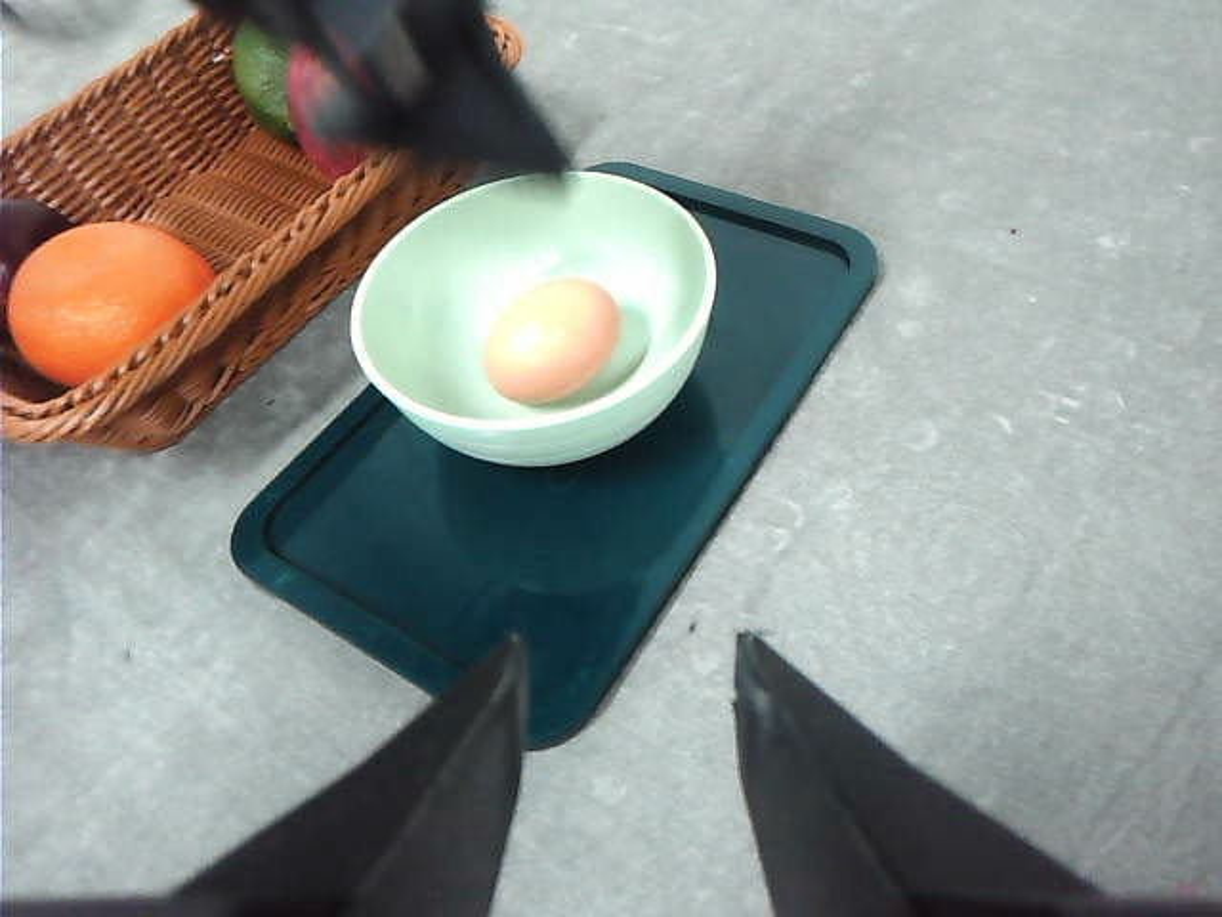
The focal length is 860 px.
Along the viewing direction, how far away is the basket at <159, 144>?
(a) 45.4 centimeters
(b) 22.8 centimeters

(a) 45.4 centimeters

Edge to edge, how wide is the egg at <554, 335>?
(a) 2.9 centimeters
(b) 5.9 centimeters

(b) 5.9 centimeters

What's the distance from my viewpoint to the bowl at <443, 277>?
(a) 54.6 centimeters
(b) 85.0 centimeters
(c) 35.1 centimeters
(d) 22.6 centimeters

(c) 35.1 centimeters

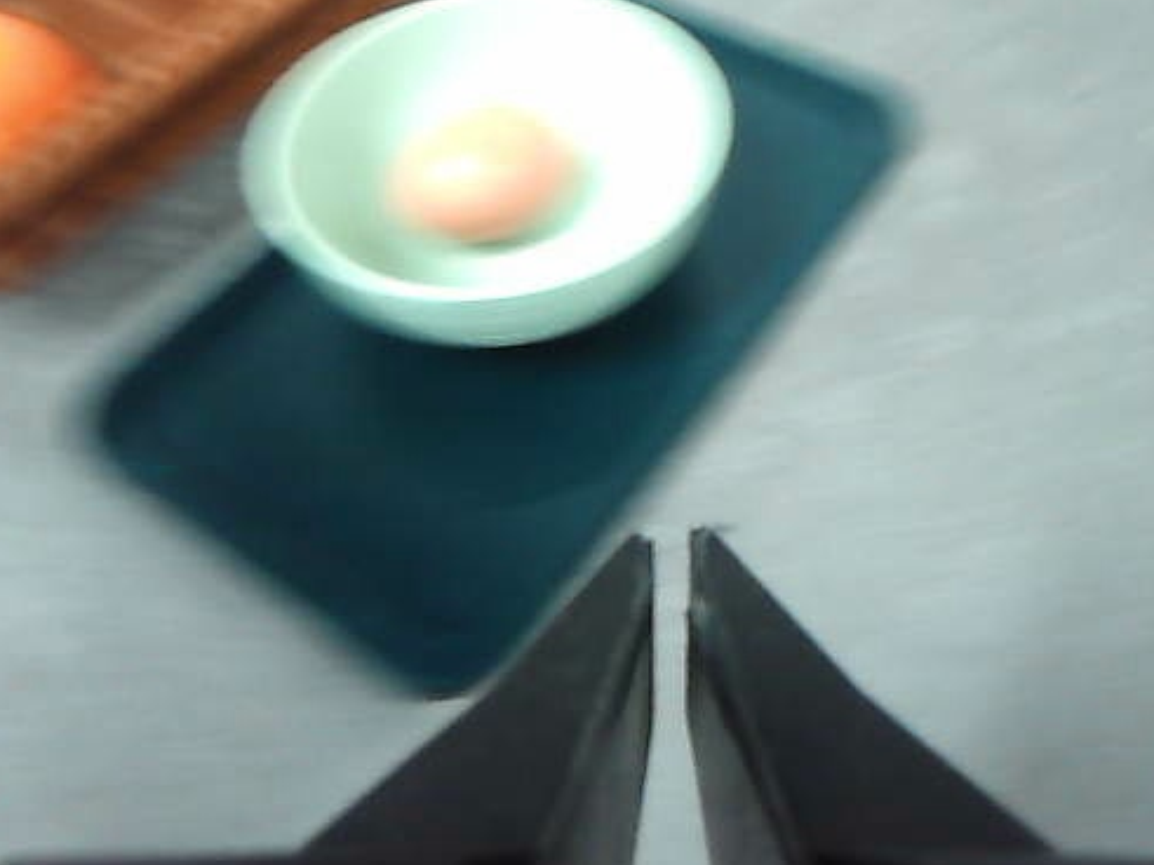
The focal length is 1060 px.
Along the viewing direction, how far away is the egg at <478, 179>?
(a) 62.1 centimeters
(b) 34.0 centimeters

(b) 34.0 centimeters

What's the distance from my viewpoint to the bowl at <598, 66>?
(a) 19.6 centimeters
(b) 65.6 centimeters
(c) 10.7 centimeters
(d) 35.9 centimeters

(d) 35.9 centimeters

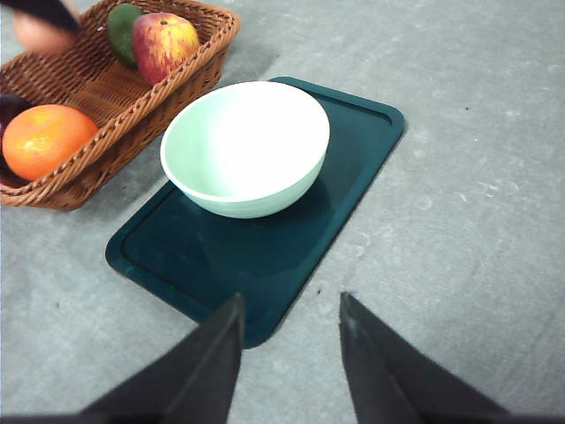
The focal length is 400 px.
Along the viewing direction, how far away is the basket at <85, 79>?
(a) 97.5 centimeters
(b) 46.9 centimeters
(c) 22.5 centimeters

(b) 46.9 centimeters

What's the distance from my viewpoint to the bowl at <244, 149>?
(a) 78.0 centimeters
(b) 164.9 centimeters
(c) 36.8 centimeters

(c) 36.8 centimeters

